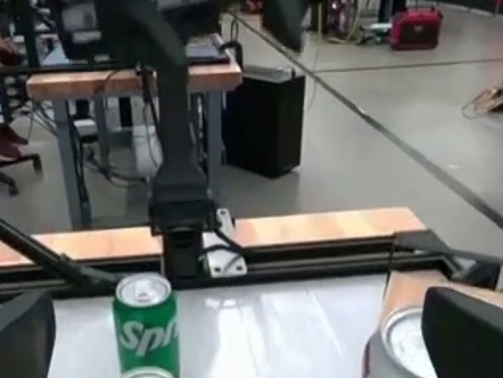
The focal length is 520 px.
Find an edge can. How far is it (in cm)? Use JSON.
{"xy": [144, 294], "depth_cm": 50.6}
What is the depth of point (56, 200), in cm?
277.7
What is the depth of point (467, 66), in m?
4.94
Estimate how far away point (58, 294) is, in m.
0.71
